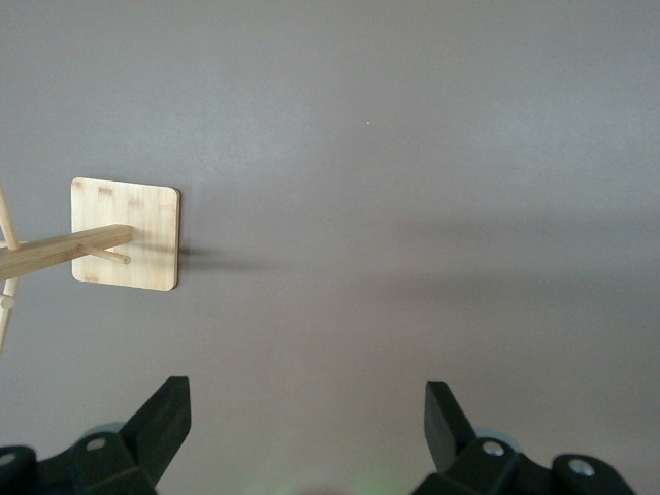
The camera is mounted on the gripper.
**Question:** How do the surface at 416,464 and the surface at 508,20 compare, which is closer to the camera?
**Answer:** surface at 508,20

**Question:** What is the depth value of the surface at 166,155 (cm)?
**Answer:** 59.4

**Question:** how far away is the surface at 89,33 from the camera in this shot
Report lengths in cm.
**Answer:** 56.6

